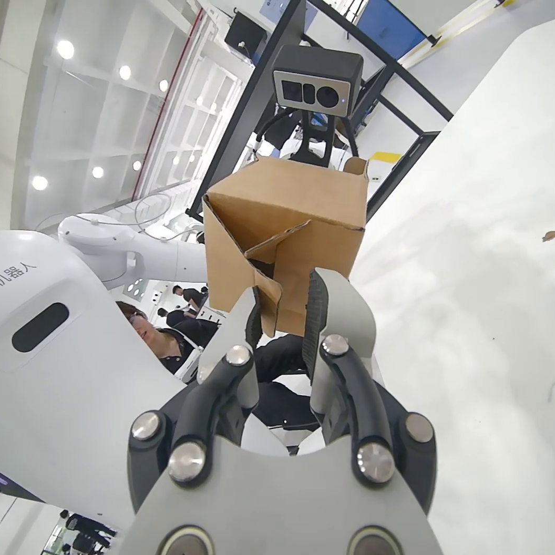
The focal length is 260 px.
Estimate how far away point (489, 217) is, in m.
0.323
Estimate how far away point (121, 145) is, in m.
3.896
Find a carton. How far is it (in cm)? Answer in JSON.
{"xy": [290, 210], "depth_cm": 14.0}
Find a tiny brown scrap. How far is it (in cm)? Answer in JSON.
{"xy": [549, 236], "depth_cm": 24.2}
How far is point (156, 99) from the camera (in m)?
4.023
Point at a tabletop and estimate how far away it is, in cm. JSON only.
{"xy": [489, 289], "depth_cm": 27.6}
